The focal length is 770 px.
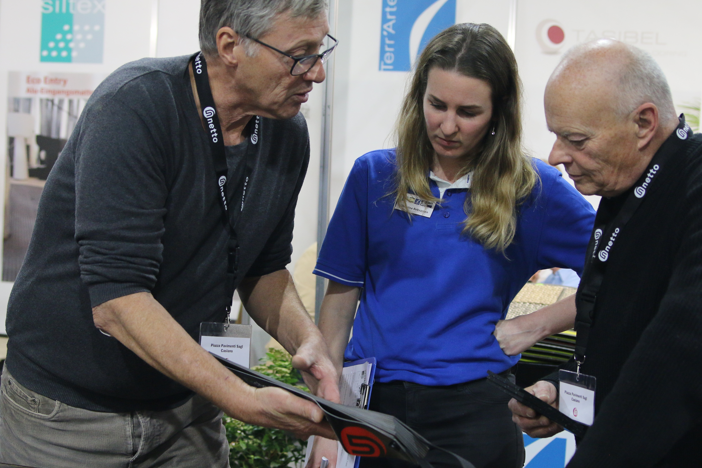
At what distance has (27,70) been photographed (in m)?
5.01

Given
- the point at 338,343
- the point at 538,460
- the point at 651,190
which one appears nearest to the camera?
the point at 651,190

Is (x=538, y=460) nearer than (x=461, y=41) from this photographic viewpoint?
No

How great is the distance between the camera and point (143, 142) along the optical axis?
1.30 meters

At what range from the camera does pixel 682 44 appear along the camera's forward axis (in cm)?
442

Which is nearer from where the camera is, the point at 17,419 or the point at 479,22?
the point at 17,419

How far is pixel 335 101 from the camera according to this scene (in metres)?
4.77

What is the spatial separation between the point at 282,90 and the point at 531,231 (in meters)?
0.69

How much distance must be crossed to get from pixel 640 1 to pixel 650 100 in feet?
11.7

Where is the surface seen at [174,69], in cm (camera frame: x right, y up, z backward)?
(-33, 30, -143)

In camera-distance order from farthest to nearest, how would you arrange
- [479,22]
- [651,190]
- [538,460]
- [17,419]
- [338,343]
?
[479,22] > [538,460] > [338,343] > [17,419] > [651,190]

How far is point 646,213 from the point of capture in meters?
1.23

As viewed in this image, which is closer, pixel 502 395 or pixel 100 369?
pixel 100 369

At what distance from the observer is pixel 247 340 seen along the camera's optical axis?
1574 millimetres

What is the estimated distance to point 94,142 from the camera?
1277mm

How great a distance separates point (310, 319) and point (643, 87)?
83cm

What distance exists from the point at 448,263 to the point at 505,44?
51 cm

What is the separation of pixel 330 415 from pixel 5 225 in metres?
4.53

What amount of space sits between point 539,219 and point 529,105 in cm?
294

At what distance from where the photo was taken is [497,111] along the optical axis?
1761 mm

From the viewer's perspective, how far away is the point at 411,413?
1657 mm

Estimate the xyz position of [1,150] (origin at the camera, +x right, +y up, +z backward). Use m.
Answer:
(-2.30, 0.55, -5.02)

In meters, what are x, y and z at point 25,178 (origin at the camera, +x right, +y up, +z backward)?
(-2.13, 0.36, -5.00)
